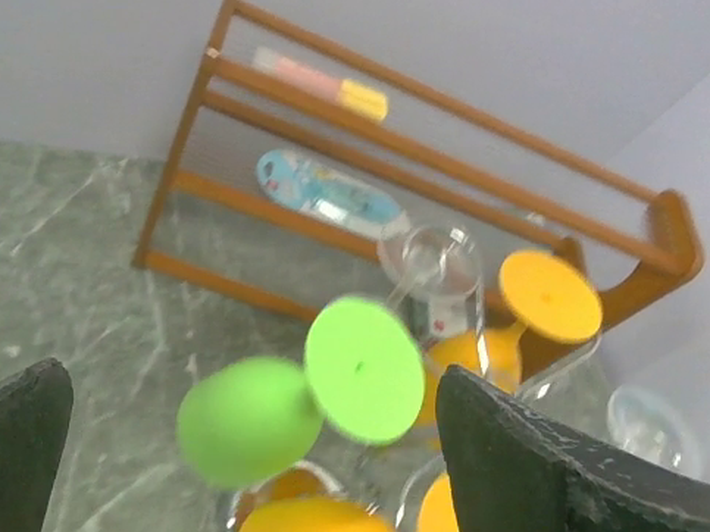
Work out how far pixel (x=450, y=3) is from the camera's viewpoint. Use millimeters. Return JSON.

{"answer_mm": 714}

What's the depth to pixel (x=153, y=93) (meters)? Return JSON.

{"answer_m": 0.706}

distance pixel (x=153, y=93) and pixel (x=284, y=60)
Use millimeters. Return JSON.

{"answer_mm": 265}

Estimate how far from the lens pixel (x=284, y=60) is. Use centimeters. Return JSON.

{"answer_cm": 50.8}

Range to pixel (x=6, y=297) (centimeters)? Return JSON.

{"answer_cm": 59.5}

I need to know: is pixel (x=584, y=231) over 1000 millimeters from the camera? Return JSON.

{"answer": false}

